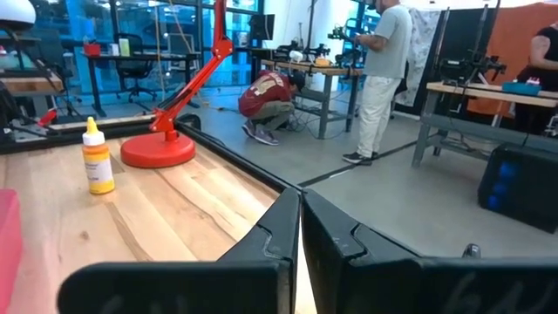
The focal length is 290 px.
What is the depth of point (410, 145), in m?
3.138
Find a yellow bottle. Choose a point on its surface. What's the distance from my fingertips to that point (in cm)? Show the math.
Where the fingertips would meet: pixel (305, 206), depth ≈ 10.9 cm
Yellow bottle: pixel (96, 148), depth ≈ 42.4 cm
Forward = object depth - fingertip depth = 42.4 - 10.9 = 31.5 cm
Right of the fingertips ≈ -28.3 cm
Down from the fingertips ≈ -3.2 cm
Distance = √(forward² + right² + down²) = √(31.5² + (-28.3)² + (-3.2)²) = 42.5 cm
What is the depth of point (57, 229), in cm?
36.2
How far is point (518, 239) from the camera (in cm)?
166.5
